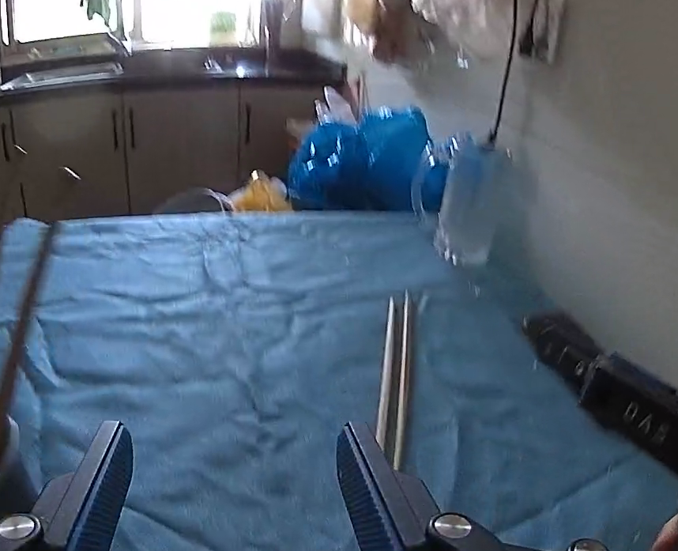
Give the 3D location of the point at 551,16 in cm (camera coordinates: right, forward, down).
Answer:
(35.6, 64.1, -40.4)

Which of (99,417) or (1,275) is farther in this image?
(1,275)

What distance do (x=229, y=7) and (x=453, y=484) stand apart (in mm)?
2036

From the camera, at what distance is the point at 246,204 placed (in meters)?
0.967

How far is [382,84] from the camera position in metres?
1.275

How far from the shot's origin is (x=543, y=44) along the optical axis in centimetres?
67.2

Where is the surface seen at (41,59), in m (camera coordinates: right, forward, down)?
(-1.177, 1.596, -0.936)

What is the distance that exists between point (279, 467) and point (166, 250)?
1.077ft

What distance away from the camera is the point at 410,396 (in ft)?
1.316

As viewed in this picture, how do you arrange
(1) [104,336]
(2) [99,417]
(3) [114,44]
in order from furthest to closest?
(3) [114,44] > (1) [104,336] > (2) [99,417]

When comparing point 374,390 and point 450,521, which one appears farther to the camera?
point 374,390

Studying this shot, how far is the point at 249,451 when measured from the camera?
321 mm

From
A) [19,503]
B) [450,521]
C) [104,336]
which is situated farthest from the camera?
[104,336]

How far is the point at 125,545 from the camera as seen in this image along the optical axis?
235 millimetres

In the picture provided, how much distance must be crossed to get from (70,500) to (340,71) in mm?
1643

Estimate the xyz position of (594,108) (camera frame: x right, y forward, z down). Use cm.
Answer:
(38.3, 61.0, -24.1)

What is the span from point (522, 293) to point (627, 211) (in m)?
0.199

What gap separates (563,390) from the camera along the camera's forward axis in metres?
0.437

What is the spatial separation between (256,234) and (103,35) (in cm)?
170.4

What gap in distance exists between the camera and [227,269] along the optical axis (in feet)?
1.731

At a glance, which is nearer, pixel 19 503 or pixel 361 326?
pixel 19 503

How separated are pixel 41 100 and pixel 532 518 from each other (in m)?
1.565

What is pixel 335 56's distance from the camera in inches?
62.02
